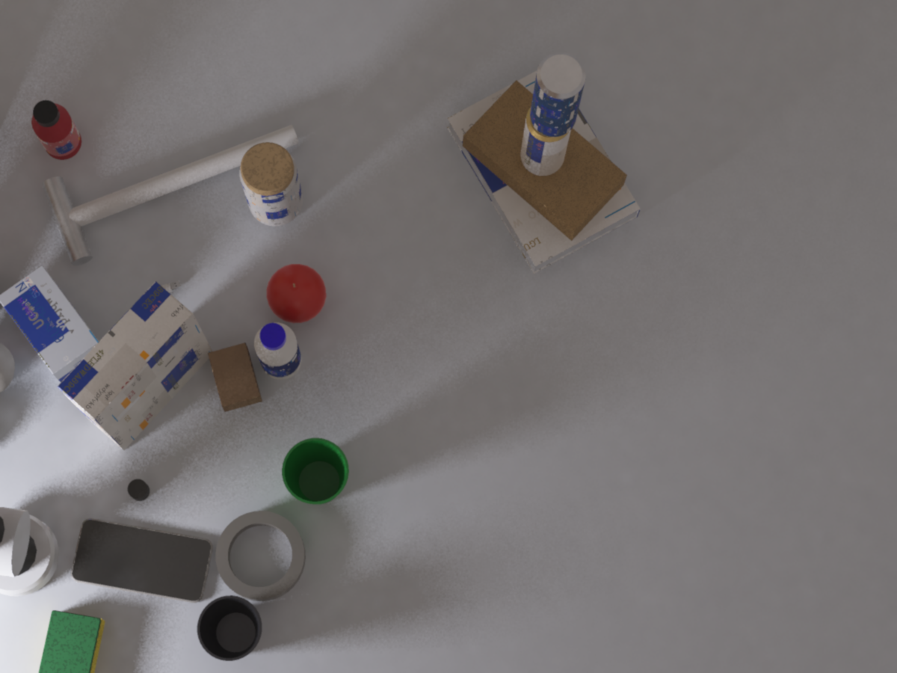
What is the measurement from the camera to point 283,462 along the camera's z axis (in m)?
2.167

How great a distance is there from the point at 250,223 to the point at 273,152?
5.92 inches

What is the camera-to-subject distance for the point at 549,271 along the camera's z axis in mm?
2311

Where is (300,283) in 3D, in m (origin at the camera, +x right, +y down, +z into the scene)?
(-0.177, -0.064, 2.235)

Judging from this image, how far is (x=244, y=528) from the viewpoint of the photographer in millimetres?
2216

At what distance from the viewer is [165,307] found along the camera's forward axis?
2.080m

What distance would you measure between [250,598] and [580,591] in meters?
0.391

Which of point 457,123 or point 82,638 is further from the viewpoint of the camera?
point 457,123

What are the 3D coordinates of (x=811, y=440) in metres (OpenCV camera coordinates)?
(0.441, 0.127, 2.267)

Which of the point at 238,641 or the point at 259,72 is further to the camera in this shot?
the point at 259,72

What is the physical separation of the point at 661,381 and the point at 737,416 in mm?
102

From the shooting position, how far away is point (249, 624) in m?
2.205

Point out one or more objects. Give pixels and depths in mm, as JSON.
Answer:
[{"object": "hammer", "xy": [142, 191], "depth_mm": 2301}, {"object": "box", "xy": [137, 366], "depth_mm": 2065}]

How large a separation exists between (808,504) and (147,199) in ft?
2.922

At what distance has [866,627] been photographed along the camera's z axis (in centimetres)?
221.8

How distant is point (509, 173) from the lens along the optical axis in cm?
225.7

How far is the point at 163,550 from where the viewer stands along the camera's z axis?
2.219 m
